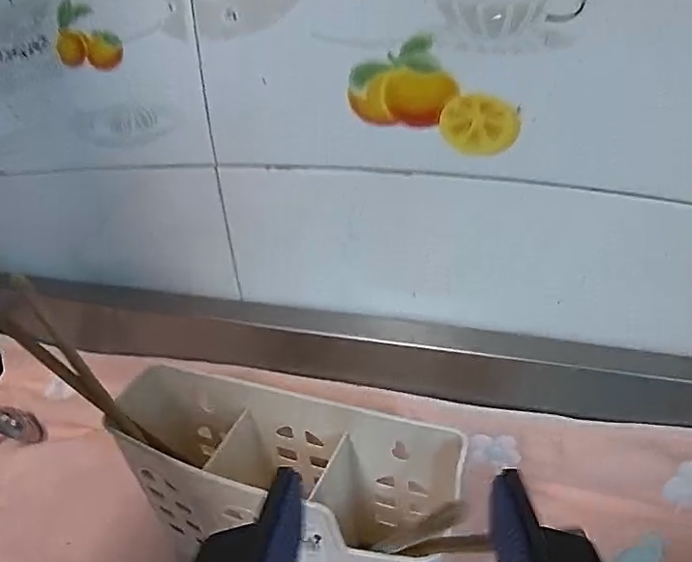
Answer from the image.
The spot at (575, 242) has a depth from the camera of 0.337 meters.
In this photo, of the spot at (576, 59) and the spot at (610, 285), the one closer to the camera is the spot at (576, 59).
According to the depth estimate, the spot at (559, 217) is 0.333 meters from the camera.
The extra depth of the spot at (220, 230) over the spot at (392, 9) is 0.120 meters.
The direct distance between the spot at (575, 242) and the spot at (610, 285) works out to 0.038 meters.
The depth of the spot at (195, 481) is 0.282 meters.
